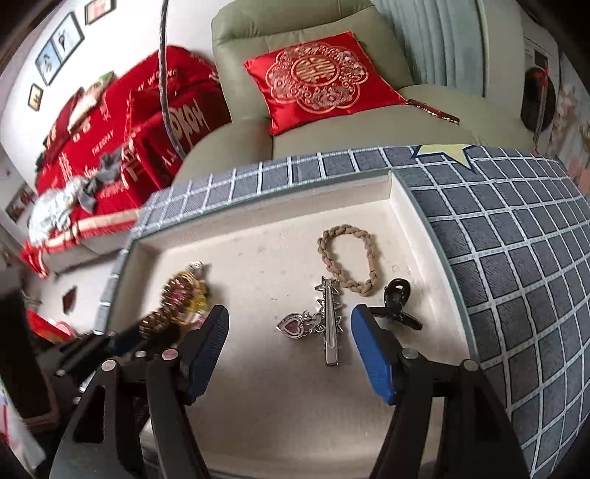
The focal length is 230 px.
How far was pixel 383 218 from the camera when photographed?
0.606 ft

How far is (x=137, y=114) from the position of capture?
0.611 m

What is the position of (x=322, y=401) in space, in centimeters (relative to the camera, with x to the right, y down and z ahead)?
(2.1, 9.3, 11.9)

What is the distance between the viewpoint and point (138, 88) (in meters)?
0.837

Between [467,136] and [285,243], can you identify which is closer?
[285,243]

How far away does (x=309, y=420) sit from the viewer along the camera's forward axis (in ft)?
0.371

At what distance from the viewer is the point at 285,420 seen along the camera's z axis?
116 millimetres

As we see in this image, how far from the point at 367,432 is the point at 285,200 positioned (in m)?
0.190

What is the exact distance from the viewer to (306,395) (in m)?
0.123

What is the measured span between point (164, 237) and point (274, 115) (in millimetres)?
527

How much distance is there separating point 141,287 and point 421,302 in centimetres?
27.4

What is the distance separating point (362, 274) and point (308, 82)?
617 mm

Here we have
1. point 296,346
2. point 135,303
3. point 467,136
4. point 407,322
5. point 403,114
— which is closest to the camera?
point 407,322

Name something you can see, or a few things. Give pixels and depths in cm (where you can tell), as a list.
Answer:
- braided beige band (346, 228)
- tie (181, 290)
- silver hair clip (329, 331): 13.9 cm
- grey chequered cloth (516, 258)
- heart charm (291, 325): 15.1 cm

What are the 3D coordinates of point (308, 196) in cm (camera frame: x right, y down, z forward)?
(1.7, -4.8, 19.4)

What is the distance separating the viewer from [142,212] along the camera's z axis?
322 mm

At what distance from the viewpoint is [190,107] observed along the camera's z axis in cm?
77.8

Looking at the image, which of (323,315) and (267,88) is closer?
(323,315)
